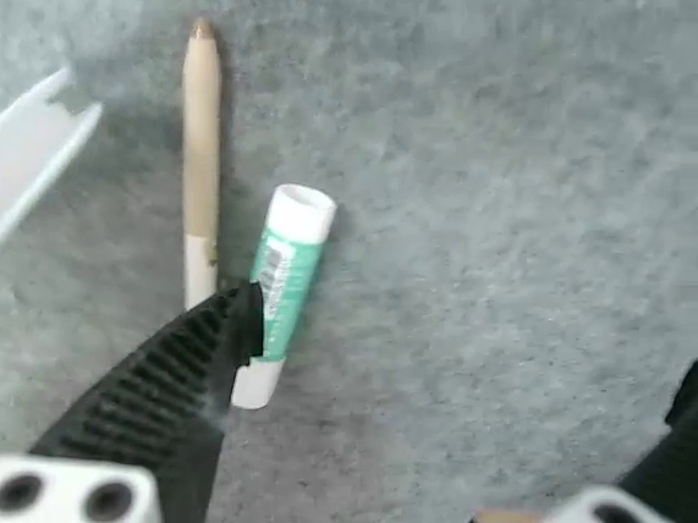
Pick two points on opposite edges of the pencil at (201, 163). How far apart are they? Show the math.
Physical size ≈ 1.2 cm
Opposite edges: (183, 163), (219, 163)
Size in the image = 219 − 183 = 36 px
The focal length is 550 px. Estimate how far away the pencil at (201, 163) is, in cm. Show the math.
Distance = focal length × physical size ÷ size in the image = 550 × 1.2 ÷ 36 = 18.3 cm
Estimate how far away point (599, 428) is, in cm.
20.5
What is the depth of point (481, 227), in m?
0.180
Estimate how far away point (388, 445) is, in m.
0.220
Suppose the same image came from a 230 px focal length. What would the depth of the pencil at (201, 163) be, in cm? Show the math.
Distance = focal length × physical size ÷ size in the image = 230 × 1.2 ÷ 36 = 7.7 cm
